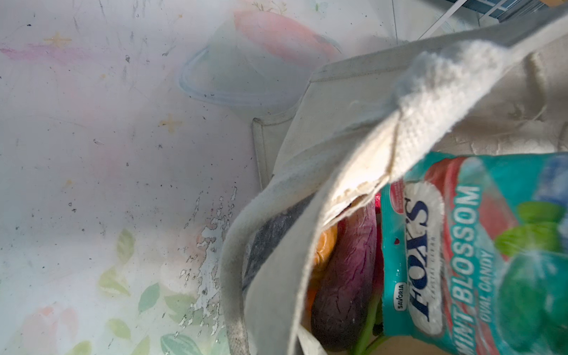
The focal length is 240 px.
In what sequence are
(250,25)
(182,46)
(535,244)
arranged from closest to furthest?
(535,244)
(182,46)
(250,25)

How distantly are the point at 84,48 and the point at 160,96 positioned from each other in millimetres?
88

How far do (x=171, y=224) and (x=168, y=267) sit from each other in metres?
0.041

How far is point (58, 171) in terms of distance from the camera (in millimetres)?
228

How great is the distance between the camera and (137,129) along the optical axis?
26.6 centimetres

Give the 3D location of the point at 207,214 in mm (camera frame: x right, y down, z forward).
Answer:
(-89, 41, 270)

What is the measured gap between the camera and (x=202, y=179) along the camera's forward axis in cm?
27.8

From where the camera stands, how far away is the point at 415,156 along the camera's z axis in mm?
65

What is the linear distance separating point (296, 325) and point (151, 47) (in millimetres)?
344

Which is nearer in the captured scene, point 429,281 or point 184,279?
point 429,281

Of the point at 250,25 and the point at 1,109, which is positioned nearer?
the point at 1,109

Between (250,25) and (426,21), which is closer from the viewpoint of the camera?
(250,25)

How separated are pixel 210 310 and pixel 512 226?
253 millimetres

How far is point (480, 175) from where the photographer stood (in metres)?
0.105

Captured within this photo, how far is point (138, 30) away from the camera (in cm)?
29.7

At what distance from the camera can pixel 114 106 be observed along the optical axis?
263mm

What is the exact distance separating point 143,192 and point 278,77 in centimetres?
23.4

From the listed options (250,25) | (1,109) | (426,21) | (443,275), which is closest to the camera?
(443,275)

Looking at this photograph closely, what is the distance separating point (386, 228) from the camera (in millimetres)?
168

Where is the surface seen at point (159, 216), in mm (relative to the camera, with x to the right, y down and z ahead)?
(-134, 40, 250)

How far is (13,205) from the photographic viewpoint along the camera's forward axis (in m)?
0.209

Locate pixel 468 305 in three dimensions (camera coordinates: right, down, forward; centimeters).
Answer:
(8.3, 5.4, 10.6)

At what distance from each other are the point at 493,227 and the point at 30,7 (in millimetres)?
433
